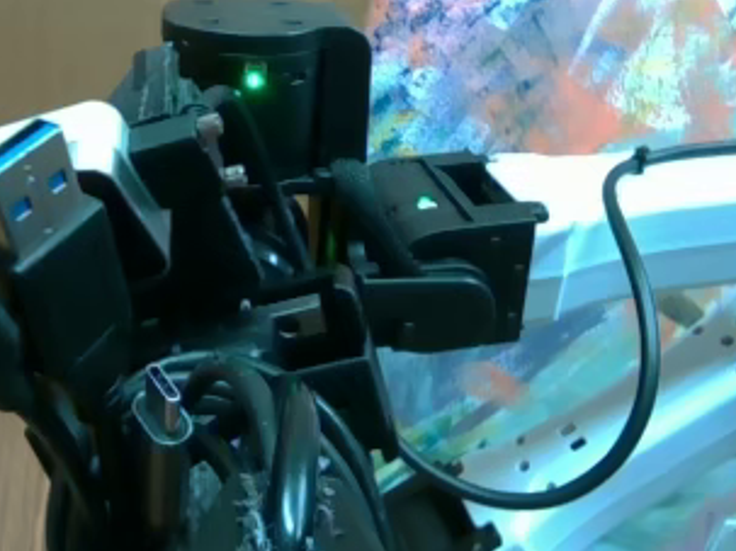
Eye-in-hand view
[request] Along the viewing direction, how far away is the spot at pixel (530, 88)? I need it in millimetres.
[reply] Approx. 939 mm
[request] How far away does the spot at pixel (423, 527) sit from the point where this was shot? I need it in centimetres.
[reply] Approx. 42.3 cm
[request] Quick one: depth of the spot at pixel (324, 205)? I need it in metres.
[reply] Approx. 0.292 m
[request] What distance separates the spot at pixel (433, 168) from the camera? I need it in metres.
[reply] Approx. 0.322 m
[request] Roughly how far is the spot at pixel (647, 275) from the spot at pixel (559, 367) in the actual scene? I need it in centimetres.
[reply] Approx. 88.3 cm
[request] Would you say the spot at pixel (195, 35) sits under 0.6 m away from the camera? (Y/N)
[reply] Y
